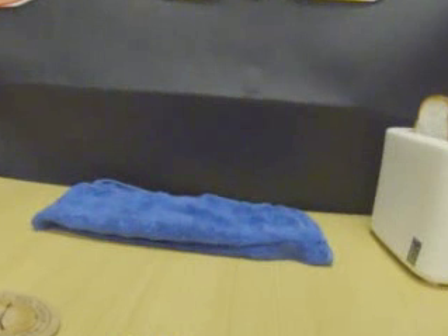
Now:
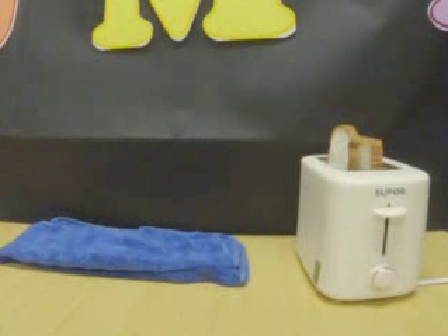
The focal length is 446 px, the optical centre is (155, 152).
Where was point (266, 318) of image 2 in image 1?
[362, 301]
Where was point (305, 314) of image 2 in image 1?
[401, 297]
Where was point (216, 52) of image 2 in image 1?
[297, 10]
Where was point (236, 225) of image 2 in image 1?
[304, 200]
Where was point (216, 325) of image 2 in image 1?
[311, 308]
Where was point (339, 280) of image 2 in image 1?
[441, 261]
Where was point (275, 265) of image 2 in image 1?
[355, 244]
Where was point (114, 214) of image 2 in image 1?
[165, 180]
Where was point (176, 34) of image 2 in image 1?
out of view
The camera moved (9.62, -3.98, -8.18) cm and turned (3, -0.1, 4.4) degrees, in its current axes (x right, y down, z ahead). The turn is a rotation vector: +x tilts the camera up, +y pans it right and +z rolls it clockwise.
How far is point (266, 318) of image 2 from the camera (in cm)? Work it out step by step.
In image 1: (362, 301)
Lens distortion: too large to triangulate
Depth by eye ≈ 43.8 cm
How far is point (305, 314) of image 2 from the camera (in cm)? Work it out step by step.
In image 1: (401, 297)
Lens distortion: too large to triangulate
Depth by eye ≈ 43.8 cm
